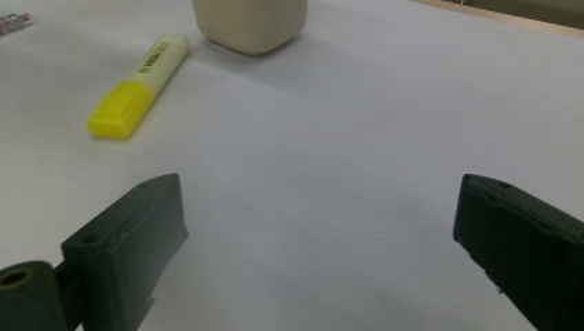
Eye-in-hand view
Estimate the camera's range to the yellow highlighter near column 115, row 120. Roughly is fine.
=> 7in.
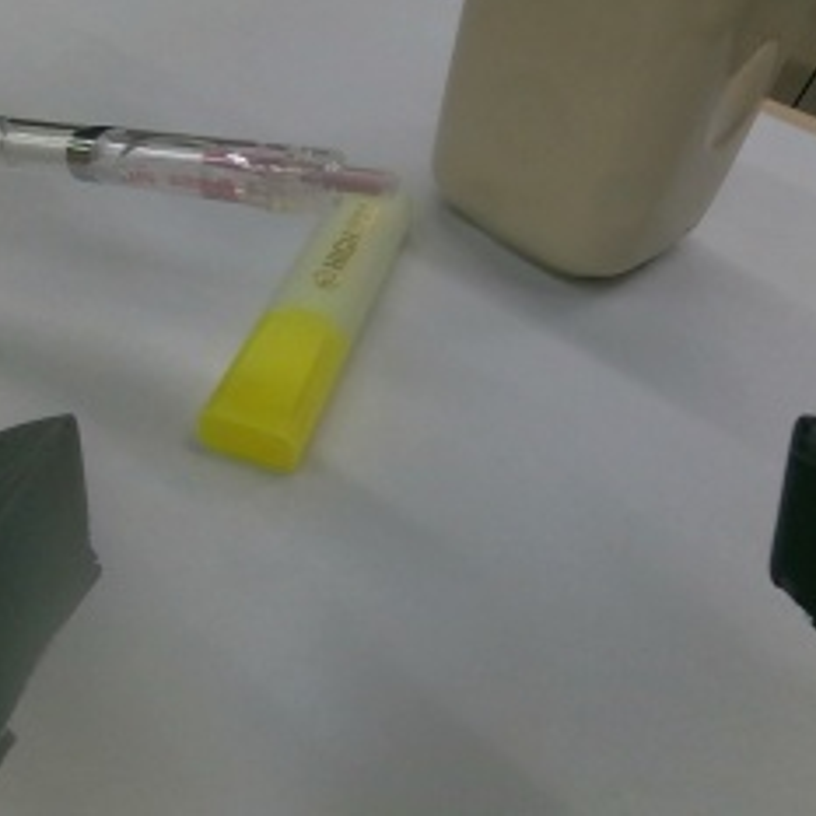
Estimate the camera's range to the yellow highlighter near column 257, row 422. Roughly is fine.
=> 6in.
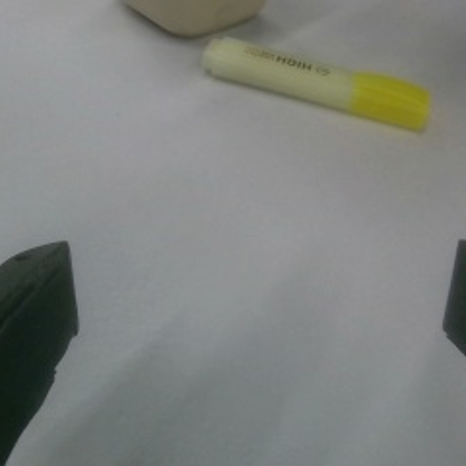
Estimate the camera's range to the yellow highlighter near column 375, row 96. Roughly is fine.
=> 8in.
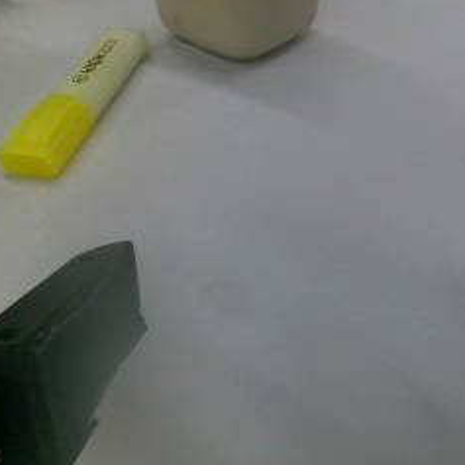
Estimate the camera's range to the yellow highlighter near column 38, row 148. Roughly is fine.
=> 7in.
